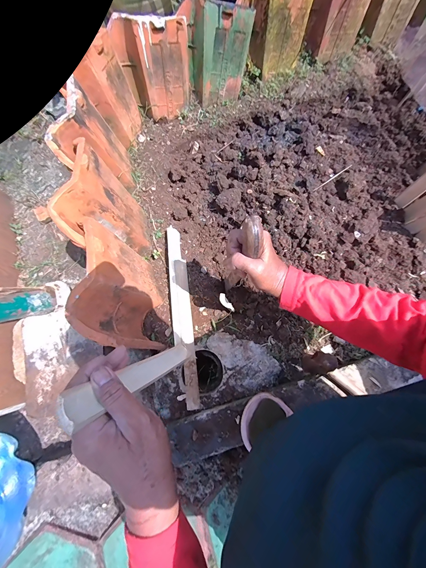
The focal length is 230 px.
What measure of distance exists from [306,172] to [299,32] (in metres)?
0.443

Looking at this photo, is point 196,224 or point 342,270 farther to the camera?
point 196,224

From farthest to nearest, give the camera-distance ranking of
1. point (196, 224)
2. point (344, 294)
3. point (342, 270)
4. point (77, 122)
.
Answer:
point (196, 224)
point (342, 270)
point (77, 122)
point (344, 294)

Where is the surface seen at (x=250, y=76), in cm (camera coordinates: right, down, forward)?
(12.3, -67.9, 72.8)

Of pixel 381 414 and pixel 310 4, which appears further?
pixel 310 4

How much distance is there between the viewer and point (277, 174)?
0.605m

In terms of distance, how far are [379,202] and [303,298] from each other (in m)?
0.510

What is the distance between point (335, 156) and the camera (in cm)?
65.7

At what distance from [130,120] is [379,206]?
76.4 cm

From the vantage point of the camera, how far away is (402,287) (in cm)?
58.5

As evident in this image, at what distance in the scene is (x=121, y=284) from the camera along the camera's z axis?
0.431 meters

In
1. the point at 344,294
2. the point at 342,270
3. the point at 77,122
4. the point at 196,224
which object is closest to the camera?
the point at 344,294

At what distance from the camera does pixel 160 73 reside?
2.121 feet

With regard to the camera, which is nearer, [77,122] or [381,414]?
[381,414]

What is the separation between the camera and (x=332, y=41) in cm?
69.2

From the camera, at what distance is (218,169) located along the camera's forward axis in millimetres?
676

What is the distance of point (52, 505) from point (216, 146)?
946 mm

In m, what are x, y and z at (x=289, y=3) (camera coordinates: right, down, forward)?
(0.206, -0.754, 0.586)

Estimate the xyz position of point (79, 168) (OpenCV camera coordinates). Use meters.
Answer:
(-0.239, -0.208, 0.412)

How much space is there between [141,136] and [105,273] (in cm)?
55.7

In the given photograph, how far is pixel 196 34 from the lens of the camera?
0.620 m

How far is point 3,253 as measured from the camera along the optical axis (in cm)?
63.2

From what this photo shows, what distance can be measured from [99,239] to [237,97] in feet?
2.269
